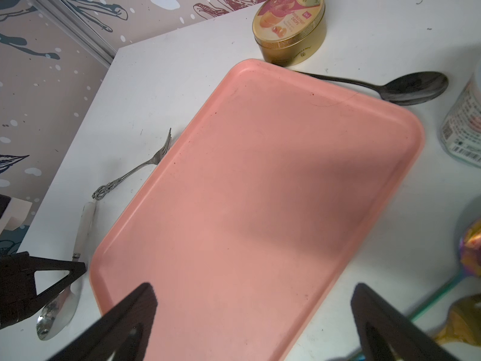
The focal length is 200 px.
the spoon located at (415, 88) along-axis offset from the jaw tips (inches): 6.5
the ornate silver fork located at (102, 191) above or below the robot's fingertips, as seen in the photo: above
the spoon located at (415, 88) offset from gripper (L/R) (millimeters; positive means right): +165
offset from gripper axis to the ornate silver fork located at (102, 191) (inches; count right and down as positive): -10.7, +3.6
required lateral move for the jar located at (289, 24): right
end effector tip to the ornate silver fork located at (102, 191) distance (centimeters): 38.1
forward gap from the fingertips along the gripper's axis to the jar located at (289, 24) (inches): 10.2
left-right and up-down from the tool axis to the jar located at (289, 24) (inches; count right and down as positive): +1.8, -5.4
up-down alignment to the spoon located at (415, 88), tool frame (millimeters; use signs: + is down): -73
